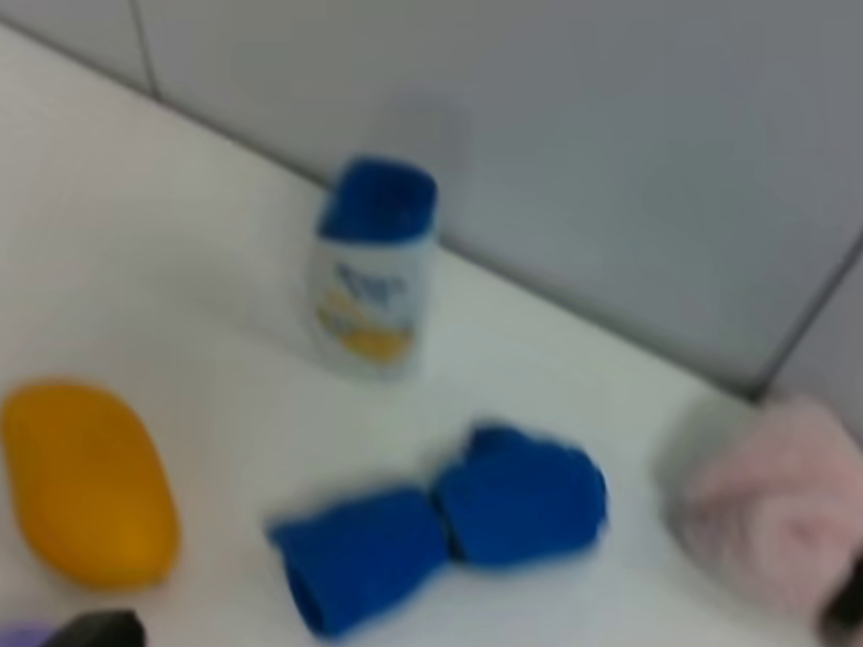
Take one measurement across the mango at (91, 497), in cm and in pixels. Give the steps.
True size ≈ 9.8 cm
Opposite edges: (62, 380), (114, 589)
Size in the image = √((114 - 62)² + (589 - 380)²) = 215 px
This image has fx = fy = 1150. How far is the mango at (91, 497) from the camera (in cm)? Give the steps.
Distance = focal length · true size / size in the image = 1150 · 9.8 / 215 = 52.4 cm
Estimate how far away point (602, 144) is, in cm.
54.2
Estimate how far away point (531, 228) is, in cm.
62.6
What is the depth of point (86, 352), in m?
0.580
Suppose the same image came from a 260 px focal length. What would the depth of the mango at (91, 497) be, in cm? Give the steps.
Distance = focal length · true size / size in the image = 260 · 9.8 / 215 = 11.9 cm
